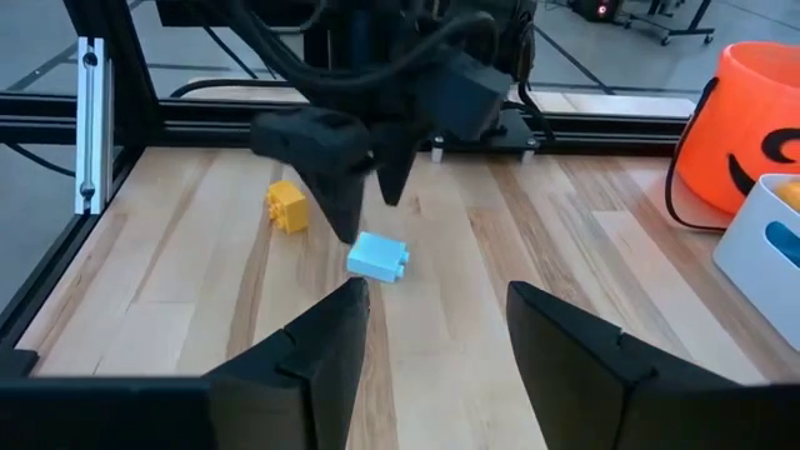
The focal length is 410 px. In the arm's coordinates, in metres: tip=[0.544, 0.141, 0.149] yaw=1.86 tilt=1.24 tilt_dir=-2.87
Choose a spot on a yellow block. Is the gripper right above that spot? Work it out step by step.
Yellow block: pixel (286, 205)
Going straight down, the gripper lands: below the image
Gap right in the image ≈ -0.095 m
Gap up in the image ≈ 0.191 m
Image right, in the arm's axes = (cos(yaw), sin(yaw)) = (cos(1.86), sin(1.86)) = (-0.285, 0.958)
Image up, in the arm's axes = (-sin(yaw), cos(yaw)) = (-0.958, -0.285)
Move = gap right * image right + gap up * image up = -0.095 * (-0.285, 0.958) + 0.191 * (-0.958, -0.285) = (-0.156, -0.145) m
New position = tip + move = (0.544, 0.141) + (-0.156, -0.145) = (0.388, -0.004) m
Distance to move = sqrt((-0.156)^2 + (-0.145)^2) = 0.213 m
Lined up (within 0.02 m)? 0.213 >= 0.02, so no
